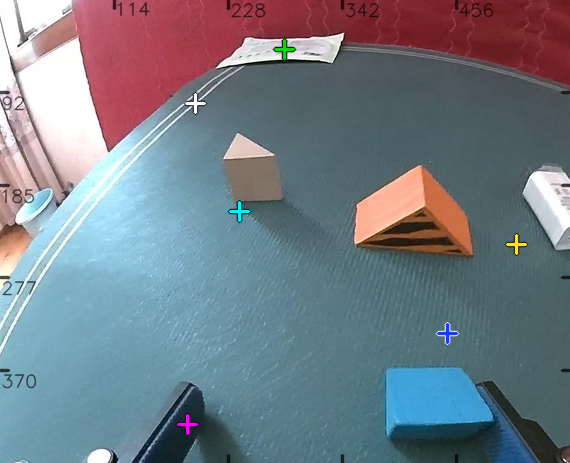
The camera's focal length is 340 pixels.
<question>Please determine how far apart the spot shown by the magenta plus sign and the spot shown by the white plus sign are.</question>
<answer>0.300 metres</answer>
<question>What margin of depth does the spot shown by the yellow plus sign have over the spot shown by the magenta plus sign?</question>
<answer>0.051 metres</answer>
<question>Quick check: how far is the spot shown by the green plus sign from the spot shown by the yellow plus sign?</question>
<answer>0.365 metres</answer>
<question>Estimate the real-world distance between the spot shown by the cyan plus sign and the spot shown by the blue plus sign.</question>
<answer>0.121 metres</answer>
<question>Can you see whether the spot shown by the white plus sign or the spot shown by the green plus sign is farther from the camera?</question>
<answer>the spot shown by the green plus sign</answer>
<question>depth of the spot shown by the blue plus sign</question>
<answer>0.118 metres</answer>
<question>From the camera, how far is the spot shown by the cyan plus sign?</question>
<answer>0.186 metres</answer>
